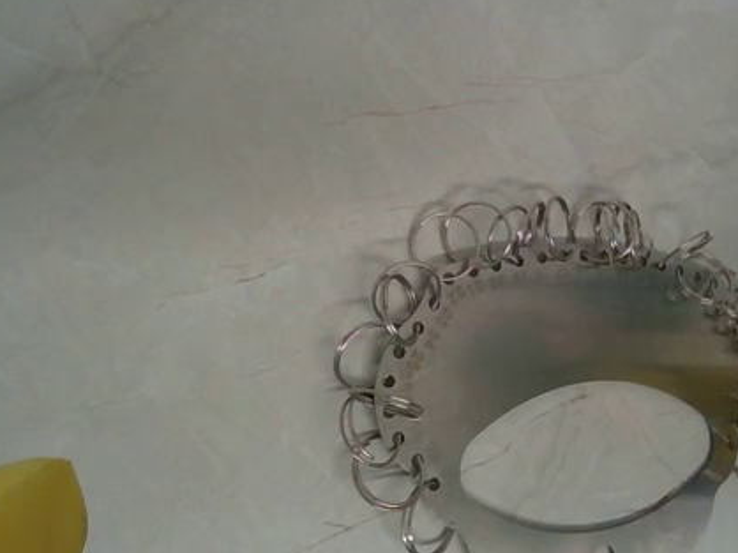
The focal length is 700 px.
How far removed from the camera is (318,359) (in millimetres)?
213

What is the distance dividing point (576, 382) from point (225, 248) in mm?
132

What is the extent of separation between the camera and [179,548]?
196 mm

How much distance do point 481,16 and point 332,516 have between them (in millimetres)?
176

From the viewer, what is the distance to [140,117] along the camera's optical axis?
19.9cm

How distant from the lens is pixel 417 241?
0.228m

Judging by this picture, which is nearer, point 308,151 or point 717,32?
point 308,151

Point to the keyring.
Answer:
(574, 336)

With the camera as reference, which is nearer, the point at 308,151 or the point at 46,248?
the point at 46,248

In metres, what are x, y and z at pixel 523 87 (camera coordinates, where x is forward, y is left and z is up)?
(0.249, -0.057, 0.070)

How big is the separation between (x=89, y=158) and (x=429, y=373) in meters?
0.120

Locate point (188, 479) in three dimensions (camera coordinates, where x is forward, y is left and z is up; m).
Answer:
(0.198, 0.049, -0.055)

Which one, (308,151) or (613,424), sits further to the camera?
(613,424)

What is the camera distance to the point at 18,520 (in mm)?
86

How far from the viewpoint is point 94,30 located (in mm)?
196

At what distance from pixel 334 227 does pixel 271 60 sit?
5.5 cm

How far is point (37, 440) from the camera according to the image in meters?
0.185

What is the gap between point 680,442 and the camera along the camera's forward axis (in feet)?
0.863
